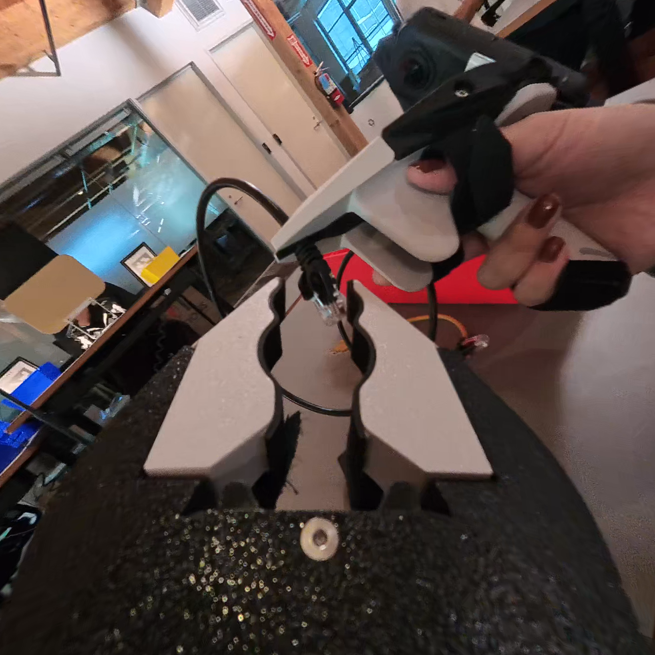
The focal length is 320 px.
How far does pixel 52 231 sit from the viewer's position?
315.5cm

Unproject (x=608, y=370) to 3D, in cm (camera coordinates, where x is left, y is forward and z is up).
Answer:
(-18.2, 21.8, -2.7)

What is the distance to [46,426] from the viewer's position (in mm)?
1575

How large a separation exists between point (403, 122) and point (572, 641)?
152 mm

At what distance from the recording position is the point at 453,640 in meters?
0.043

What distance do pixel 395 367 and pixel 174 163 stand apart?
180.56 inches

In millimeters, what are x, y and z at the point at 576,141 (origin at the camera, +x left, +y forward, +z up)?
(-99, 129, 75)

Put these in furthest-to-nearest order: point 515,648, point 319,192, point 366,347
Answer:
point 319,192 → point 366,347 → point 515,648

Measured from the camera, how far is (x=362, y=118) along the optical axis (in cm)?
427.6

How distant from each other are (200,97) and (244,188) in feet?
16.072

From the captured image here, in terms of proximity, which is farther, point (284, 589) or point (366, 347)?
point (366, 347)

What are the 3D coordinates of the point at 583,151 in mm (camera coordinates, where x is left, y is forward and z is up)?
(-102, 130, 71)

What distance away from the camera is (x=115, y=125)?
3411 mm

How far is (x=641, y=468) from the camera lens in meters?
0.177

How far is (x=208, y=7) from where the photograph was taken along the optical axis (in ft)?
12.493

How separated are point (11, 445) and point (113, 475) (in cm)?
203.0

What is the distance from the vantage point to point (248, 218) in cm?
425.3

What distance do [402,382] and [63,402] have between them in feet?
6.261

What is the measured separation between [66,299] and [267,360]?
1.828 meters

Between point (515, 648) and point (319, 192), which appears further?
point (319, 192)

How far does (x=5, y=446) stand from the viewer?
142.1 cm

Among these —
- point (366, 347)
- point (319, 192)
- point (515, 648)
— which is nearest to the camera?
point (515, 648)

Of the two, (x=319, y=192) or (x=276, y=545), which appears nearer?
(x=276, y=545)
